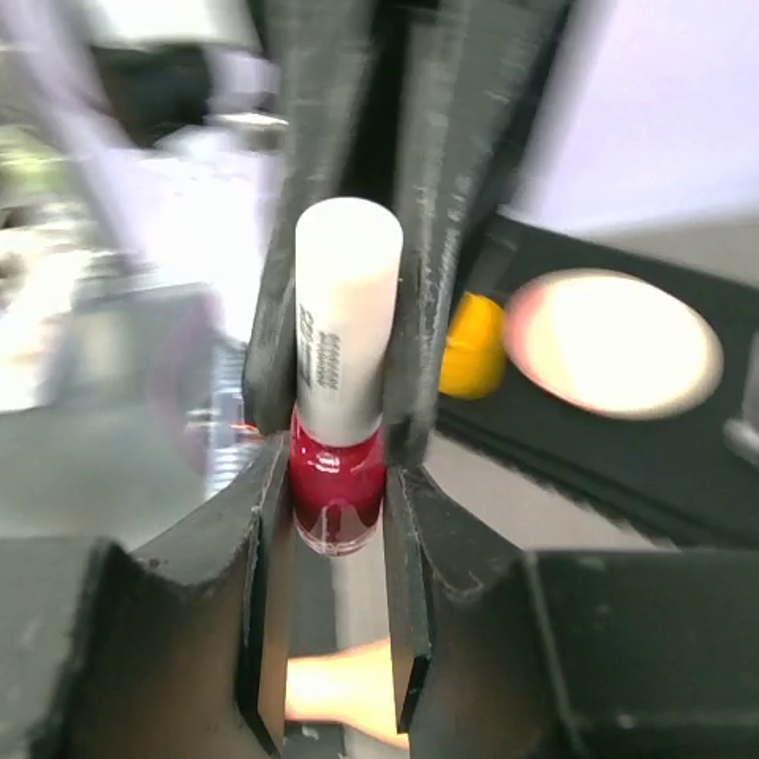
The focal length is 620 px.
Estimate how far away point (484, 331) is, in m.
0.626
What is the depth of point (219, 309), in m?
0.837
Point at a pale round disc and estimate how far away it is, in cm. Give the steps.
Pixel: (596, 336)
Opposite edges: (509, 303), (714, 385)
Size in pixels = sqrt((714 - 509)**2 + (385 - 303)**2) = 221 px
True size ~ 23.9 cm
Distance from the camera = focal length * true size / size in pixels = 620 * 23.9 / 221 = 67.0 cm
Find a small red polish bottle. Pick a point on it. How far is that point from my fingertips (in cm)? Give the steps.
Where the fingertips would meet: at (343, 453), depth ~ 14.9 cm
Small red polish bottle: at (347, 261), depth ~ 8.8 cm
Forward = object depth - fingertip depth = 8.8 - 14.9 = -6.1 cm
Right of the fingertips ~ 0.2 cm
Down from the fingertips ~ -3.5 cm
Distance = sqrt(forward**2 + right**2 + down**2) = sqrt((-6.1)**2 + 0.2**2 + (-3.5)**2) = 7.0 cm
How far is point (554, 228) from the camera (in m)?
0.907
